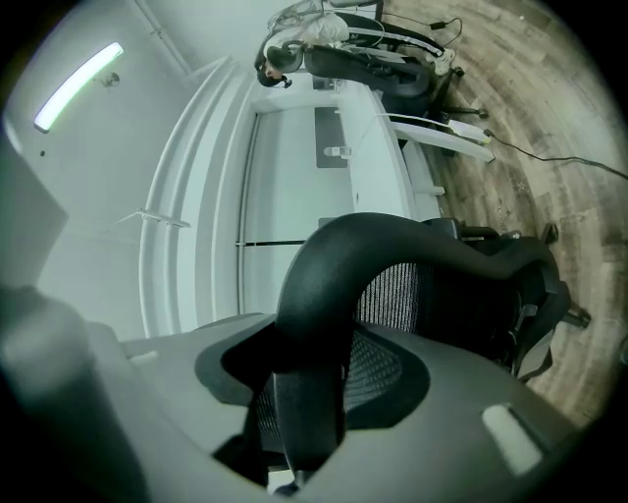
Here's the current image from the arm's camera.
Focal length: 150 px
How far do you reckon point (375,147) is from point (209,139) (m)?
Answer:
1.554 meters
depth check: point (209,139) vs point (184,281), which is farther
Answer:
point (209,139)
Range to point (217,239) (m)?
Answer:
1.115 meters
